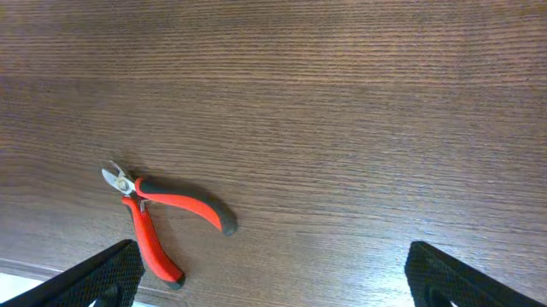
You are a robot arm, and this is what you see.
So how far away from us is the spot at pixel x=479, y=237 in this picture?

17.9 cm.

Is it the case that the spot at pixel x=106, y=279 lies farther from the camera than the spot at pixel x=535, y=200?

No.

Check whether the distance from the camera to the spot at pixel x=523, y=74 exceeds 30 cm.

No.

Find the distance between the spot at pixel x=218, y=94 and the camera.

19.3 cm.

Quick one: depth of the spot at pixel x=287, y=202?

19.7 cm.

Compute the norm of the vector from the spot at pixel x=192, y=80 to the spot at pixel x=106, y=279.

14.7 cm.

The spot at pixel x=287, y=202 and the spot at pixel x=535, y=200: distance?

15.4 cm.

What is the Euclidean distance between the spot at pixel x=523, y=74 and the spot at pixel x=218, y=94?

18.7 cm.

